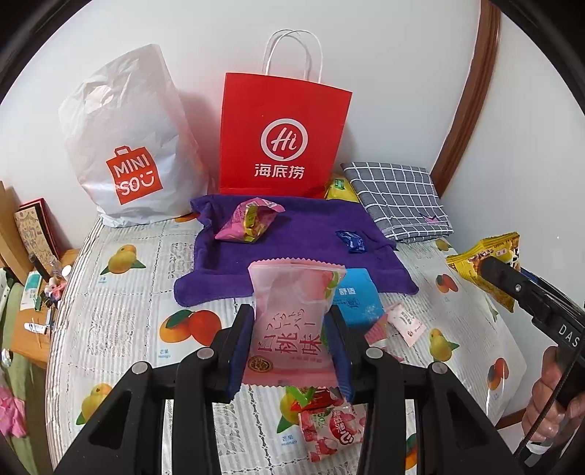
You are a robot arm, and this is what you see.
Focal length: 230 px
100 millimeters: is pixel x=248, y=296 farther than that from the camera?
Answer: yes
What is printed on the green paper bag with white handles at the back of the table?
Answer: The bag is red, with a white circular logo.
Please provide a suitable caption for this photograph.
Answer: A robotic gripper holds a pink packet above a table covered with a fruit-patterned cloth and assorted items.
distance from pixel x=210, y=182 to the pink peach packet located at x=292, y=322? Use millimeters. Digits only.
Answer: 423
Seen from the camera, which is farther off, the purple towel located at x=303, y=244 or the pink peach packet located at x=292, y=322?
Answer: purple towel
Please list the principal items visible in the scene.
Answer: Gripper, packets, bags, purple cloth, patterned tablecloth
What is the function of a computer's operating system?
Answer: An operating system manages a computer's hardware and provides services to the programs that run on it.
